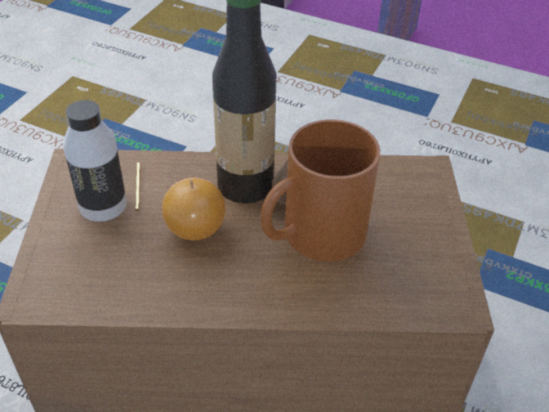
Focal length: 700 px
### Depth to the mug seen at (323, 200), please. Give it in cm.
about 61.3 centimeters

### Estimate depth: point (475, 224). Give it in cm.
about 110.7 centimeters

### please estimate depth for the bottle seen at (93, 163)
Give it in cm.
about 64.6 centimeters

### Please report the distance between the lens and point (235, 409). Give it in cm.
about 71.2 centimeters

